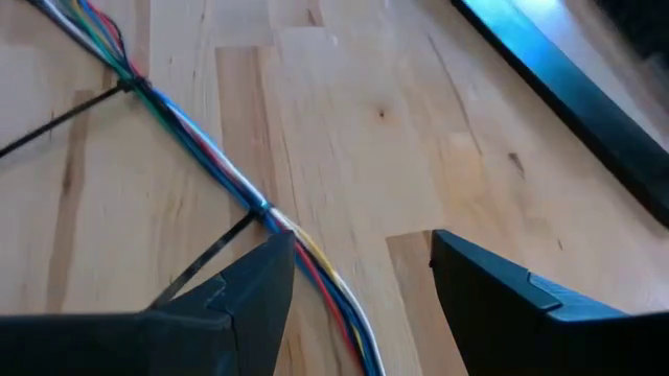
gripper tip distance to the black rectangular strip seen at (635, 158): 0.259 meters
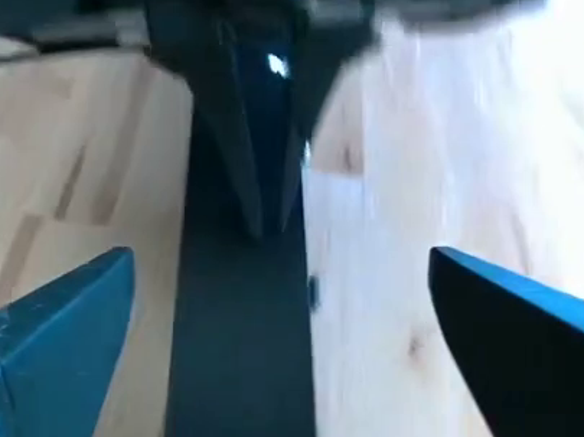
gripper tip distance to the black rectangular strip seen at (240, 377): 0.103 meters
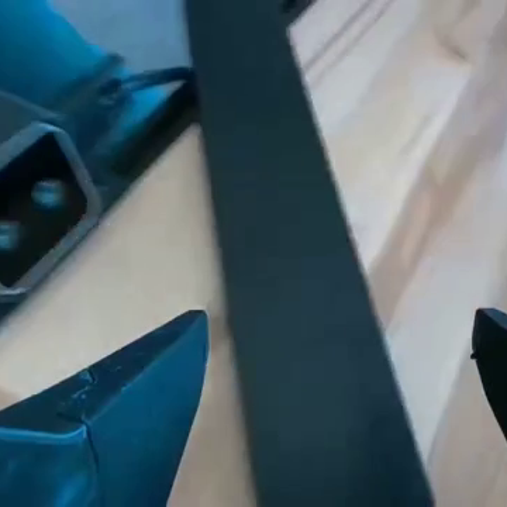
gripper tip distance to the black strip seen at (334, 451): 0.051 meters
